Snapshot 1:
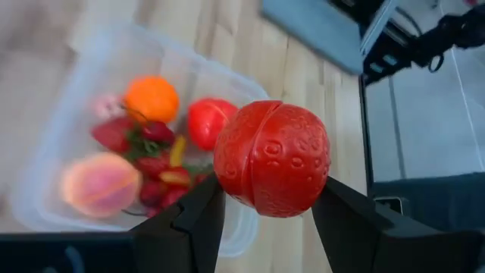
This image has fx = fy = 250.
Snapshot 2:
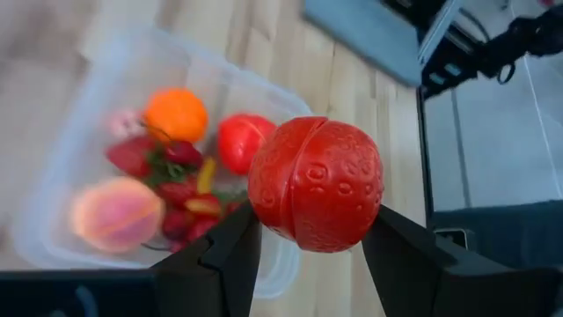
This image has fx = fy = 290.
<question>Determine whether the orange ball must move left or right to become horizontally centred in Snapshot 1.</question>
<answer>Right</answer>
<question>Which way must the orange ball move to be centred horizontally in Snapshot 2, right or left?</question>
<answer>Right</answer>
